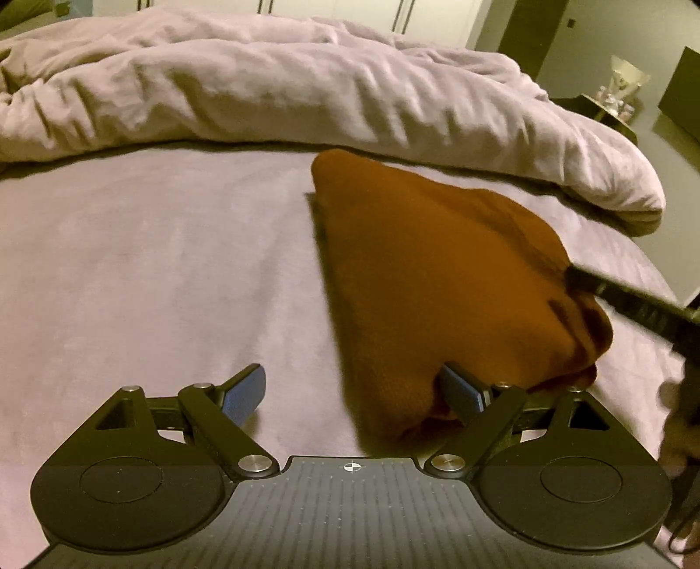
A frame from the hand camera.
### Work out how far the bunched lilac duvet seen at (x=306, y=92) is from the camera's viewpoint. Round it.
33 cm

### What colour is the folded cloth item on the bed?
Rust orange-brown

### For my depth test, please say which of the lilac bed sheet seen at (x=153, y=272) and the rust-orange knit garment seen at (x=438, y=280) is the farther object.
the lilac bed sheet

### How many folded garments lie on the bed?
There is one folded garment on the bed.

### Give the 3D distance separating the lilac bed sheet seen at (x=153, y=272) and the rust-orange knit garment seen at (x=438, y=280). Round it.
21 cm

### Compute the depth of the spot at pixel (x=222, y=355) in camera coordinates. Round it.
20 cm

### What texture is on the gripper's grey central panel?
It has narrow parallel ridges running along it.

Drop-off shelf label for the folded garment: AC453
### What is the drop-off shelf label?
AC453

